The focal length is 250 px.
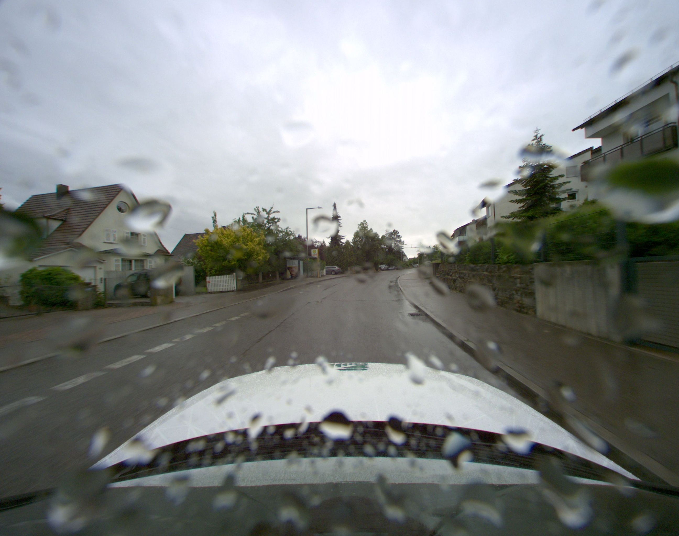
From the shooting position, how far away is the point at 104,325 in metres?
6.34

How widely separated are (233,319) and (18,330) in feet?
15.1

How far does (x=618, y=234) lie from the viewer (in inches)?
174

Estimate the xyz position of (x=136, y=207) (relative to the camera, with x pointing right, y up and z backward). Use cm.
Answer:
(-2120, 594, -2589)

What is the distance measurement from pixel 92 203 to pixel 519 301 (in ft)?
111

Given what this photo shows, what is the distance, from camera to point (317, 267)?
1152 inches

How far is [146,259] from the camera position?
83.8ft

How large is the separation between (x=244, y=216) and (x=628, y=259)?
59.9 feet

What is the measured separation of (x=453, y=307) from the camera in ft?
27.9

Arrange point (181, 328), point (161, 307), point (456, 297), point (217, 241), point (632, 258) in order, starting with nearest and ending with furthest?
point (632, 258) < point (181, 328) < point (161, 307) < point (456, 297) < point (217, 241)

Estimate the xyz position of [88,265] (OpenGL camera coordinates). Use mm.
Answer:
(-14791, 71, -14669)

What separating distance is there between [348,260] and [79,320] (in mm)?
41378

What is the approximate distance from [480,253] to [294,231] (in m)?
16.5

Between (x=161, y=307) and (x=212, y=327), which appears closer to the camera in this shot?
(x=212, y=327)

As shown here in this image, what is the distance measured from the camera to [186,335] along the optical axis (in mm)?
5622

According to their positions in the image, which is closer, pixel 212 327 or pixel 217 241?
pixel 212 327

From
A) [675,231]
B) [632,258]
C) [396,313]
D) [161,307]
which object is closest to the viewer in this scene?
[632,258]

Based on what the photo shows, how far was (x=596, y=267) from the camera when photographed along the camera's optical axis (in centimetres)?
479

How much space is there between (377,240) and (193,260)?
114 ft

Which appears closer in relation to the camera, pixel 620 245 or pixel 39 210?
pixel 620 245

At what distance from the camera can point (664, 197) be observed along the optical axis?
7.88 meters

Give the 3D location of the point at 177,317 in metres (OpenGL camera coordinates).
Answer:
(-4.91, -1.48, -7.49)

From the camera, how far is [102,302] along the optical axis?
11.4 m
